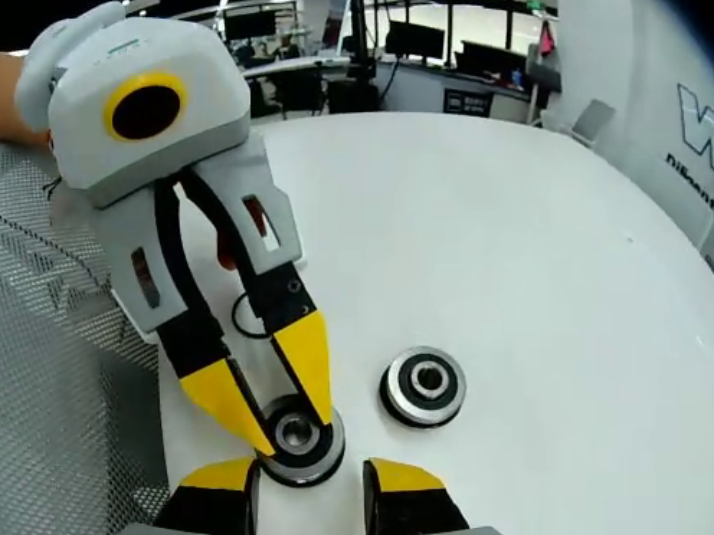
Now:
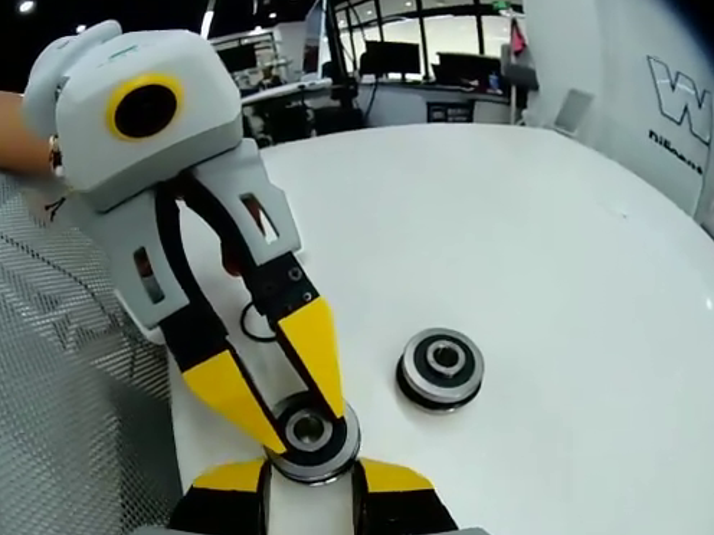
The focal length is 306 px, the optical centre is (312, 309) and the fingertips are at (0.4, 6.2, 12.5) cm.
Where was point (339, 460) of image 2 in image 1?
[325, 463]
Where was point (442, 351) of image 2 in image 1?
[427, 372]
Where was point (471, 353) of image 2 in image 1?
[455, 376]
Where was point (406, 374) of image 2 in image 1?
[389, 391]
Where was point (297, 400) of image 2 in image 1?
[287, 402]
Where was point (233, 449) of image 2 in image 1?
[223, 447]
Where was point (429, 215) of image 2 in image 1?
[435, 218]
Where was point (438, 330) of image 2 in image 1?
[426, 348]
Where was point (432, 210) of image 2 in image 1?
[438, 214]
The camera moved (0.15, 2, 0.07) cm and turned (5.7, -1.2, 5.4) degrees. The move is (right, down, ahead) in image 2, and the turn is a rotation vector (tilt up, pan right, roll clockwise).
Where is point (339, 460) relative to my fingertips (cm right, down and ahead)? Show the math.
Match in image 1: (325, 463)
Lens distortion: too large to triangulate
Depth by eye ≈ 11.5 cm
Right of the camera ≈ 1.1 cm
Down from the camera ≈ 6.2 cm
From the fingertips = (right, down, depth) - fingertips = (1.1, 6.2, 11.5) - (0.4, 6.2, 12.5) = (0.7, 0.0, -1.0) cm
Would closing now pinch that exact spot? yes
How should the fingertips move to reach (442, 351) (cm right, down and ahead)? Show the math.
Match in image 1: (427, 372)
Lens distortion: small
Corrected for the turn = (427, 372) rotated by (-5.7, 1.2, -5.4) degrees = (444, 393)
Parallax in y = 393 - 351 = 42 px
Pixels from centre = 393 - 309 = 84 px
Depth = (focal length × move down - pixels from centre × move ahead) / parallax = (306 × 2 - 84 × 0.07) / 42 = (612 - 5.88) / 42 = 606.12 / 42 = 14.4 cm
Right of the camera ≈ 6.6 cm
Down from the camera ≈ 2.1 cm
From the fingertips = (right, down, depth) - fingertips = (6.6, 2.1, 14.4) - (0.4, 6.2, 12.5) = (6.2, -4.1, 1.9) cm
Would closing now pinch that exact spot? no
